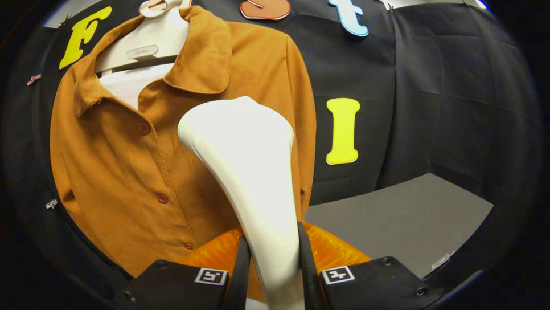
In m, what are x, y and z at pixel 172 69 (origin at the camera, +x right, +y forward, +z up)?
(-0.105, 0.150, 0.099)

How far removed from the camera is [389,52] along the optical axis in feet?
2.377

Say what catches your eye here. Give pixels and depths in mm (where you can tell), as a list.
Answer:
- white garment steamer (248, 171): 115 mm
- orange-brown shirt (134, 160): 170 mm
- hanger (146, 46)

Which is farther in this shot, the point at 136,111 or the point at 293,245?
the point at 136,111

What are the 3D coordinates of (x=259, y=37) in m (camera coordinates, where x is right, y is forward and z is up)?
(-0.021, 0.204, 0.181)

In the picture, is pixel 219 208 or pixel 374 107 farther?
pixel 374 107

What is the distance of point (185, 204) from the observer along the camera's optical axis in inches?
7.96

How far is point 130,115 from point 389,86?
3.481ft

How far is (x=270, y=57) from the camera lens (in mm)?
207

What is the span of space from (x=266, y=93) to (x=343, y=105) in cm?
63.8

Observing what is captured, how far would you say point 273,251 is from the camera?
0.341 feet

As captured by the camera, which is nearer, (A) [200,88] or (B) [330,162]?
(A) [200,88]

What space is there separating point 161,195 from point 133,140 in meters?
0.080

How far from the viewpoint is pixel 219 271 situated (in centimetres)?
6.8

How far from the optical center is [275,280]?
10.0 centimetres

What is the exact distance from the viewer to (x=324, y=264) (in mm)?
81

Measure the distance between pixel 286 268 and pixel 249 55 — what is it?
248 mm

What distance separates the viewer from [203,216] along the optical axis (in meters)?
0.213
